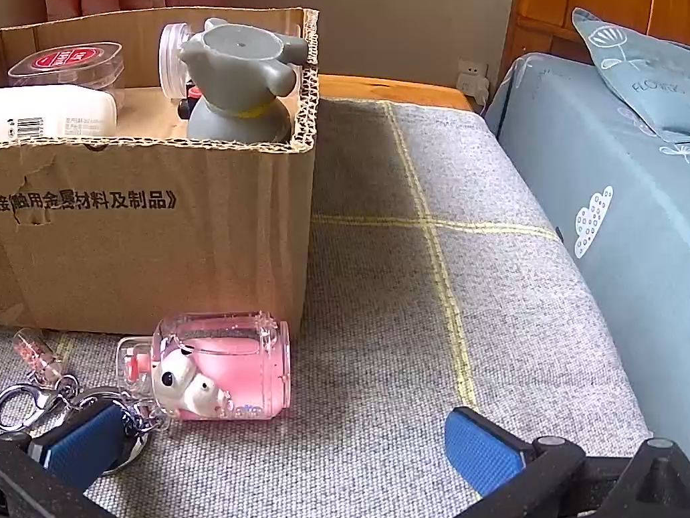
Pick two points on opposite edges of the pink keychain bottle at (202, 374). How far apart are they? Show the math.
Real size ≈ 3.2 cm
Edge pixels: (202, 314), (203, 419)
Apparent size = sqrt((203 - 202)^2 + (419 - 314)^2) = 105 px
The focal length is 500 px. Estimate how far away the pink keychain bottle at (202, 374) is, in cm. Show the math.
Depth = focal length * real size / apparent size = 500 * 3.2 / 105 = 15.2 cm
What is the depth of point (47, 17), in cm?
63.6
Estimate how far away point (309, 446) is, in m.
0.149
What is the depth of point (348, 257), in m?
0.216
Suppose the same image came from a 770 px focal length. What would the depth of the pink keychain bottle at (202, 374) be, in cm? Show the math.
Depth = focal length * real size / apparent size = 770 * 3.2 / 105 = 23.5 cm
